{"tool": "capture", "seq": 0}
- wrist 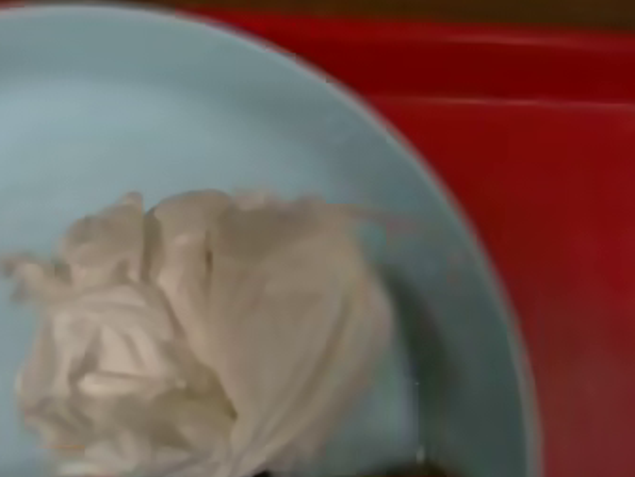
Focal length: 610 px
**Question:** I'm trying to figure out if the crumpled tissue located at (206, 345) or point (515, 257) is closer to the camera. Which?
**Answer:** The crumpled tissue located at (206, 345)

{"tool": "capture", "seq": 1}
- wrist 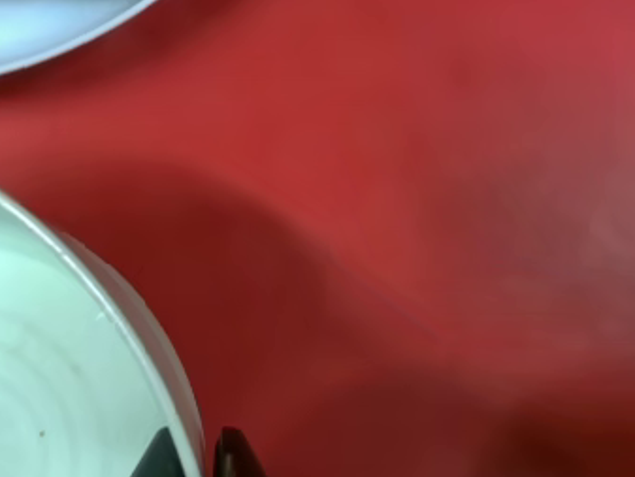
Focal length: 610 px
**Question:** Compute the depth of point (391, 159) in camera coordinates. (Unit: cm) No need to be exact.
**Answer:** 15 centimetres

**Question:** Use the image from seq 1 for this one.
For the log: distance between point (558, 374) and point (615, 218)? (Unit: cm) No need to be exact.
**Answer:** 4 centimetres

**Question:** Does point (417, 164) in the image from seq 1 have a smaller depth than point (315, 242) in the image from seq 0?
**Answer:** No

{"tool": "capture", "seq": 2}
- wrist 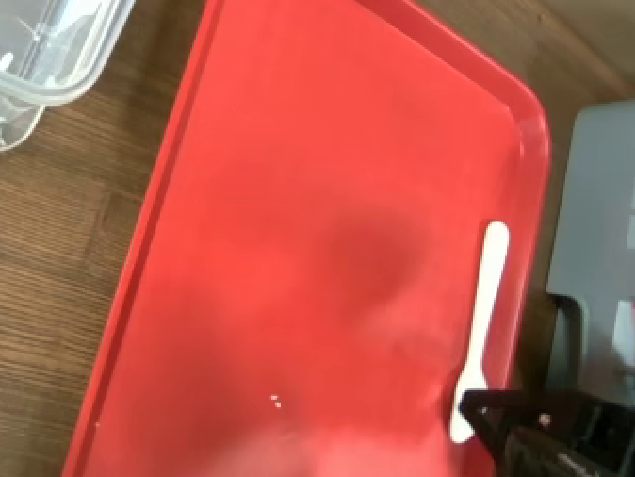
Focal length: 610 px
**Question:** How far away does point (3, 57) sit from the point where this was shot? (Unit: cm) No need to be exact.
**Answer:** 27 centimetres

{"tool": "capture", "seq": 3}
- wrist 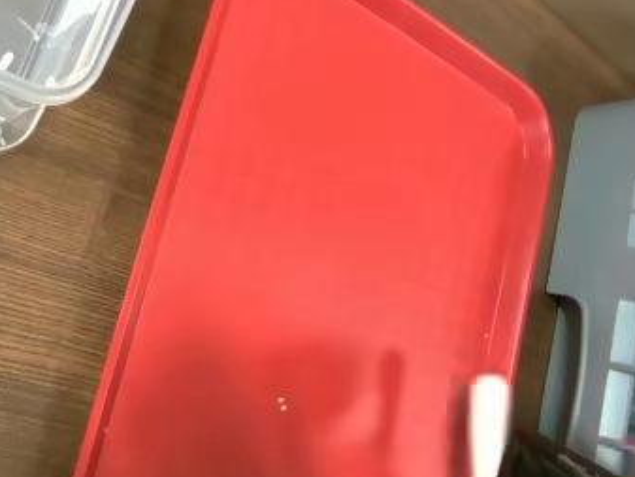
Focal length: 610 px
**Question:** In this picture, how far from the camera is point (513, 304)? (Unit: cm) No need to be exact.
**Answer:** 48 centimetres

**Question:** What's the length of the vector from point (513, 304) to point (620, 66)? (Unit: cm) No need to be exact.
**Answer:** 26 centimetres

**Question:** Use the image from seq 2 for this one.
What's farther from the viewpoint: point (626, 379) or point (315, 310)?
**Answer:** Point (626, 379)

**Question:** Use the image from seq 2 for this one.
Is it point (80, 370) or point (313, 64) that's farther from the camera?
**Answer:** Point (313, 64)

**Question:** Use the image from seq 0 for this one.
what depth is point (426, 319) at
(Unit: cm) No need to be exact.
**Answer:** 15 centimetres

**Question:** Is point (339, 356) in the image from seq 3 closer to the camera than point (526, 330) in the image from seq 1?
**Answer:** No

